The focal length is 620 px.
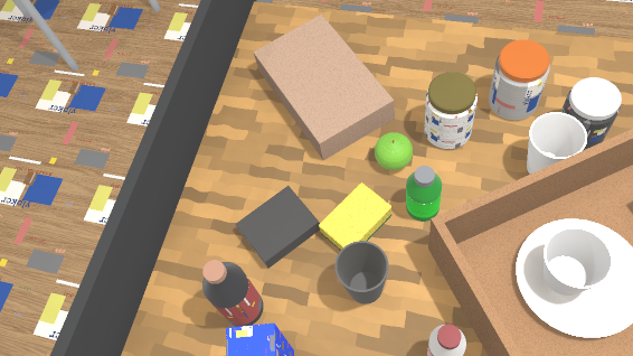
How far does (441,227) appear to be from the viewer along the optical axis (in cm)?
89.4

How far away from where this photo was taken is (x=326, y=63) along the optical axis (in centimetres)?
112.7

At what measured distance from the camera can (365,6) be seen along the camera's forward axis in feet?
7.335

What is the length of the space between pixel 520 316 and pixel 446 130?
310 mm

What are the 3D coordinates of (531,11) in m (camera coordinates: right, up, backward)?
(0.731, 0.565, -2.131)

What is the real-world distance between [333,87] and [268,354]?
0.499 m

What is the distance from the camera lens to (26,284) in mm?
1896

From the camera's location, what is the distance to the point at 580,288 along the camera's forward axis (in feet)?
2.839

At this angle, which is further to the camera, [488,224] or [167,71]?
[167,71]

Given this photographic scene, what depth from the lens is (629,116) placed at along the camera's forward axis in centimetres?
107.1

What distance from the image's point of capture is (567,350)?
91.0cm

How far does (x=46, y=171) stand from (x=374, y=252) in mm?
1527

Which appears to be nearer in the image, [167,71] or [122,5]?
[167,71]

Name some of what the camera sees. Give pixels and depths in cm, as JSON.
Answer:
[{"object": "box", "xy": [324, 86], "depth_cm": 110.4}, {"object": "bottle", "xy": [232, 292], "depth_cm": 86.6}]

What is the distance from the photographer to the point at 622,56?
112.7 cm

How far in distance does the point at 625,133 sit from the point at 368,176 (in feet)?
1.311

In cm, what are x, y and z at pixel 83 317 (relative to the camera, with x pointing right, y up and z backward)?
(-32.6, -19.4, -86.3)
